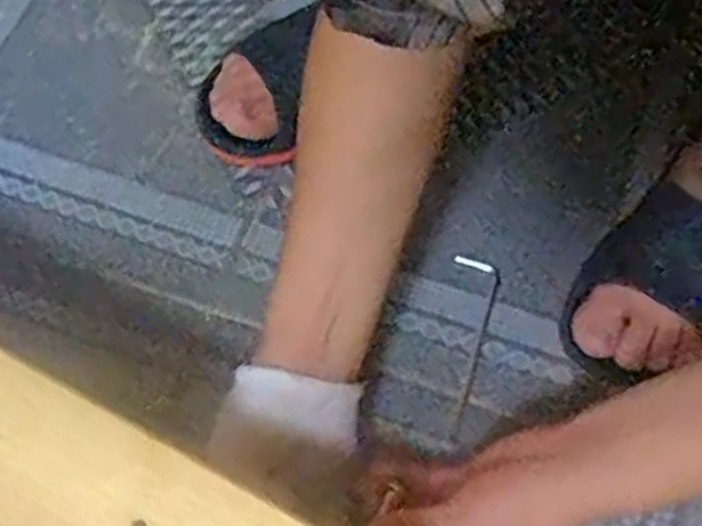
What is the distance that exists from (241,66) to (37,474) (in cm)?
31.5

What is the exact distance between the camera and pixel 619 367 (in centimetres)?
51.8

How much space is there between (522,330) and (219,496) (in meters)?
0.262

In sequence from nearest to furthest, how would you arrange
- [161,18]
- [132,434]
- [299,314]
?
1. [132,434]
2. [299,314]
3. [161,18]

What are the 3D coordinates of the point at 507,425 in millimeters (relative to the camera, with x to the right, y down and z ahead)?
(95, 99, 517)

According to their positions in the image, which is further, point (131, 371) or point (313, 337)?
point (131, 371)

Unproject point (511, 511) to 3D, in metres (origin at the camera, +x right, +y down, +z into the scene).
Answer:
(0.075, 0.116, 0.396)

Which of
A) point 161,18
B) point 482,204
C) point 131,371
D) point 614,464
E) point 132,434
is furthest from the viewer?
point 161,18

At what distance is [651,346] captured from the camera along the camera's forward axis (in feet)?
1.677

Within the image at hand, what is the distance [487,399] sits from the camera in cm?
52.2

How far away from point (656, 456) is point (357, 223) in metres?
0.178

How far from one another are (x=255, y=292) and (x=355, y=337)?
0.117m

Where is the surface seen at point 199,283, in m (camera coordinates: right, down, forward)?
(-0.099, 0.013, 0.540)

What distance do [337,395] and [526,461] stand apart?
102 mm

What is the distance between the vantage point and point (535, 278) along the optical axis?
0.554 m

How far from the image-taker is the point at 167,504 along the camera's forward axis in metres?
0.339

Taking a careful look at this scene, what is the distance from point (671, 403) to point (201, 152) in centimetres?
34.2

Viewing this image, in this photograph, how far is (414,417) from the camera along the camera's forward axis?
511mm

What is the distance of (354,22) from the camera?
0.393 meters

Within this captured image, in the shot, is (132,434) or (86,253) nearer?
(132,434)

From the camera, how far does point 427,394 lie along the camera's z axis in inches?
20.46

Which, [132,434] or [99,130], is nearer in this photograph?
[132,434]

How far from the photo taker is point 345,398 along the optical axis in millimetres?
448
